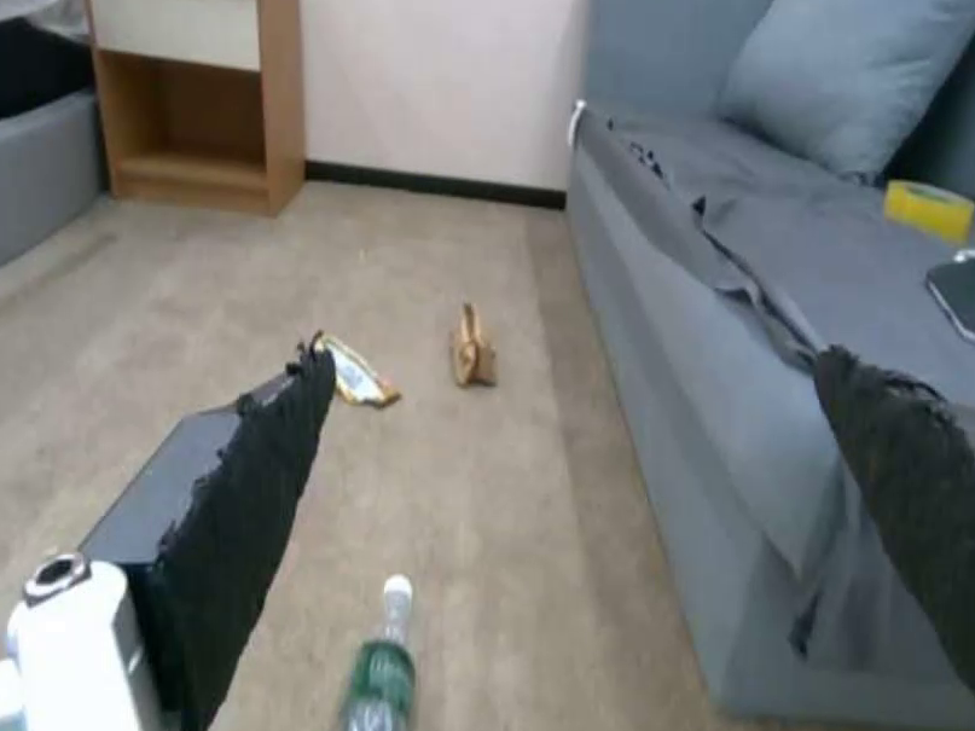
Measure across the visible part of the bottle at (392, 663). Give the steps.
Real span ≈ 5.5 cm
Edge pixels: (354, 661), (414, 665)
Span in pixels = √((414 - 354)² + (665 - 661)²) = 60 px
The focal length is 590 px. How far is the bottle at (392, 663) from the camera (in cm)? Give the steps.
Distance from the camera = focal length × real span / span in pixels = 590 × 5.5 / 60 = 54.1 cm
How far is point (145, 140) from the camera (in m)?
1.592
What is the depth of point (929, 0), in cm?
104.5
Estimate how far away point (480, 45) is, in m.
1.757
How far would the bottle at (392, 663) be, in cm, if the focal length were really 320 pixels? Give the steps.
Distance from the camera = focal length × real span / span in pixels = 320 × 5.5 / 60 = 29.3 cm
